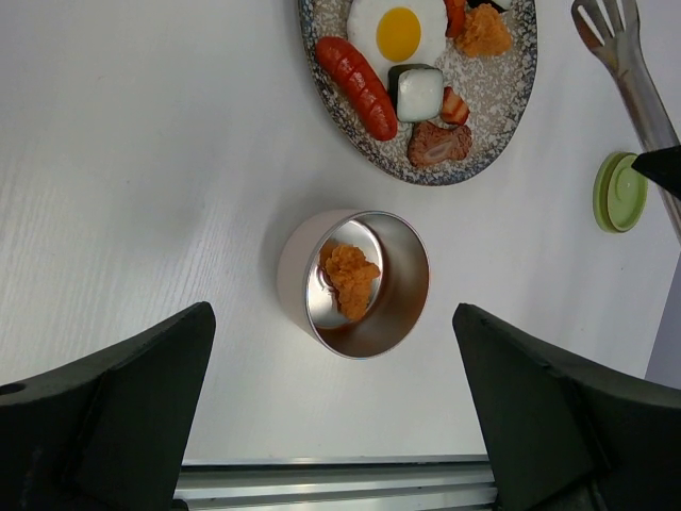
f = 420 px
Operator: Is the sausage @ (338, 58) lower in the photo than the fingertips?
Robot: no
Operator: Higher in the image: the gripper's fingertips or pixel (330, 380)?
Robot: the gripper's fingertips
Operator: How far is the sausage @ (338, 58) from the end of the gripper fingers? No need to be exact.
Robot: approximately 23 cm
